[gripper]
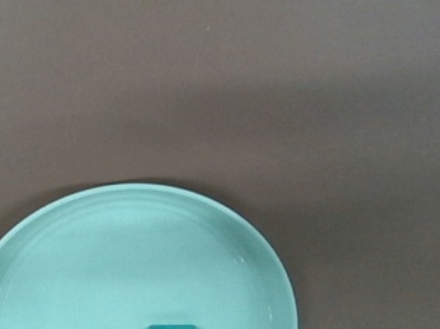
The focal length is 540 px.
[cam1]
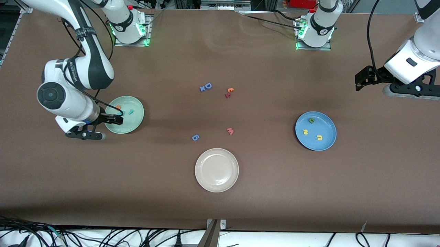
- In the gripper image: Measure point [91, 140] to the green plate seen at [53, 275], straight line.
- 0.085 m
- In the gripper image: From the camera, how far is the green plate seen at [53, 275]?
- 0.314 m
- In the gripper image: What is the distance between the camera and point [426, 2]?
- 0.327 m
